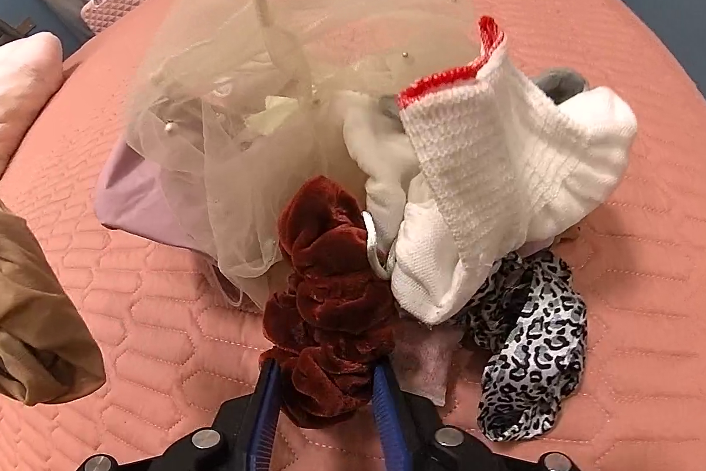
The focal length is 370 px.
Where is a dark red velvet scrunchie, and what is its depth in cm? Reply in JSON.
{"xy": [328, 326], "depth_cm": 10.6}
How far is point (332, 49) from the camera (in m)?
0.233
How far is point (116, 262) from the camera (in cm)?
24.0
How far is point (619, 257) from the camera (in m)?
0.116
